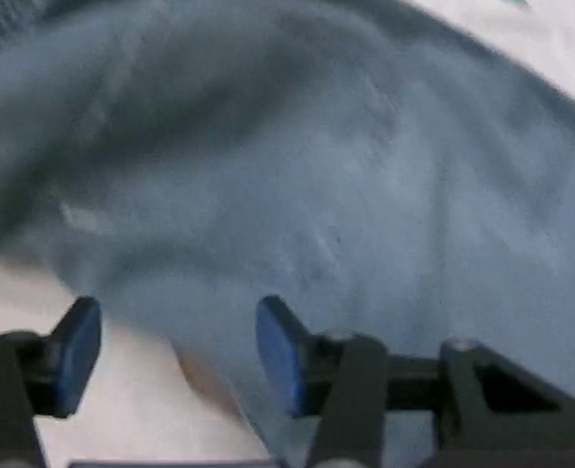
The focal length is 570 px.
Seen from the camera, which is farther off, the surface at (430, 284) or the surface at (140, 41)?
the surface at (430, 284)
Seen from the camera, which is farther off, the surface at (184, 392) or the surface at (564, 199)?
the surface at (564, 199)
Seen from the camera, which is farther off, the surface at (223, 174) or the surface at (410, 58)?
the surface at (410, 58)
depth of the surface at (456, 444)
7.0 cm
